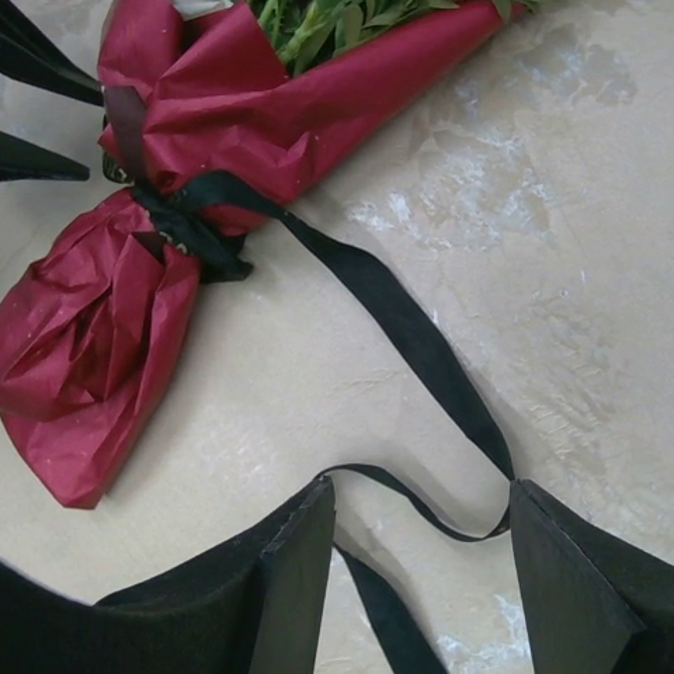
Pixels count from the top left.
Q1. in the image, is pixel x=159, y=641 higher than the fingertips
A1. No

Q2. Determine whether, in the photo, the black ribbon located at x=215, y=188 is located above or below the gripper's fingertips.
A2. Above

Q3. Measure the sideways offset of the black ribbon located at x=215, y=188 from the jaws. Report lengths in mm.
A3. Left: 99 mm

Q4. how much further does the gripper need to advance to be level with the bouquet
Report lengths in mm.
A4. 220 mm

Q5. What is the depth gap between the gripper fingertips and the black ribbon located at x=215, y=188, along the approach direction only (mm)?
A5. 186 mm

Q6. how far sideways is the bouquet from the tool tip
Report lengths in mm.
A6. Left: 82 mm

